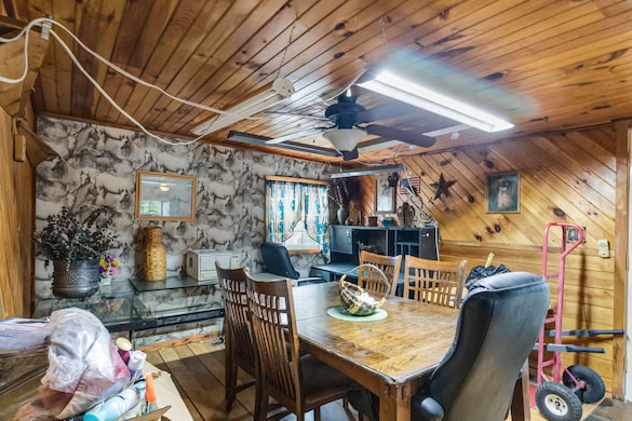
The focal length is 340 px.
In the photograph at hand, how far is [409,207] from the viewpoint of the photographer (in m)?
4.15

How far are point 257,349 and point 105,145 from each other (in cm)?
254

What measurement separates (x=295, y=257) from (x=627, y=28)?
3745 mm

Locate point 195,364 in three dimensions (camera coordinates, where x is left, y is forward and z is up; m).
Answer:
(1.12, 3.04, -1.42)

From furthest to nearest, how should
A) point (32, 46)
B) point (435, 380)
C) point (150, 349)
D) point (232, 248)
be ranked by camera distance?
point (232, 248) → point (150, 349) → point (435, 380) → point (32, 46)

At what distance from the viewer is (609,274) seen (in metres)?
2.75

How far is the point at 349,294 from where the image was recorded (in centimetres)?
205

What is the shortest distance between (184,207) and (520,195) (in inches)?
134

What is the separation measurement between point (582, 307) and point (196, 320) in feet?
11.4

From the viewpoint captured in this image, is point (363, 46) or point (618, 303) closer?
point (363, 46)

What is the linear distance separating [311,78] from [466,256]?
2653 mm

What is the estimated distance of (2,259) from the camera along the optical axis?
1.42 metres

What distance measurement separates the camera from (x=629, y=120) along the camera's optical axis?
8.70ft

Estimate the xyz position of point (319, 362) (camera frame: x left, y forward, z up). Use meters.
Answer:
(-0.02, 1.90, -0.87)

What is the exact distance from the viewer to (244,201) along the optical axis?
4025mm

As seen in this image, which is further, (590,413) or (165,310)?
(165,310)

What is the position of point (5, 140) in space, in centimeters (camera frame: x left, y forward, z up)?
(139, 148, 31)

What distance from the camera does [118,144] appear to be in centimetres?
323

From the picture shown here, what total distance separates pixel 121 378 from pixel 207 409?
1.69 meters

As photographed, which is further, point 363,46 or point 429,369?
point 363,46

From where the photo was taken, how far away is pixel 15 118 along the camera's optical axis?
5.34 ft

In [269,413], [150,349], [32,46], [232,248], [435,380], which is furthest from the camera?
[232,248]

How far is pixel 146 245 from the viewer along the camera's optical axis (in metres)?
3.25
